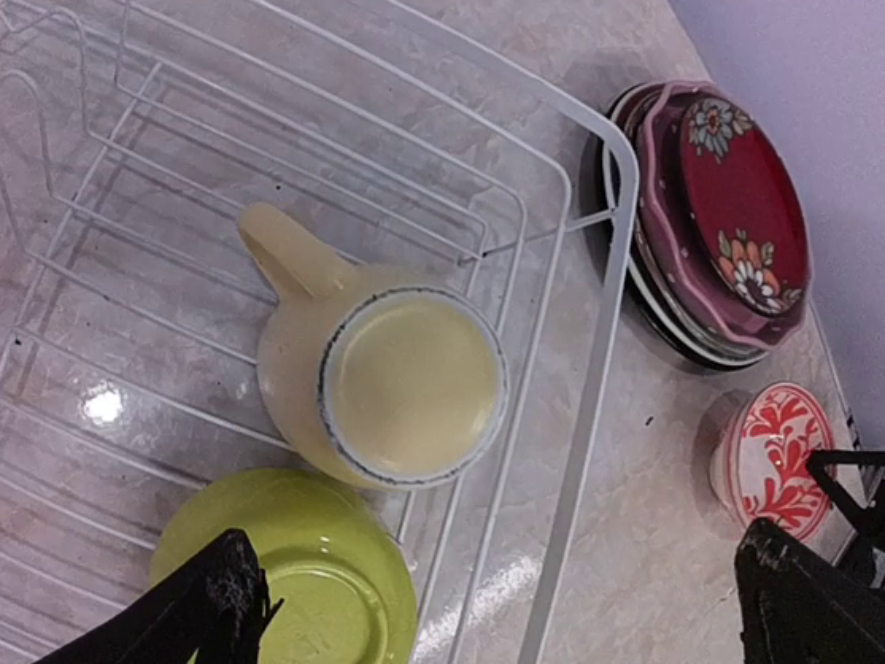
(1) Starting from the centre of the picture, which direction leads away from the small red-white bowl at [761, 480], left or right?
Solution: Left.
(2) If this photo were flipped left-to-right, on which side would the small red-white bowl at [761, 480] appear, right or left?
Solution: Left.
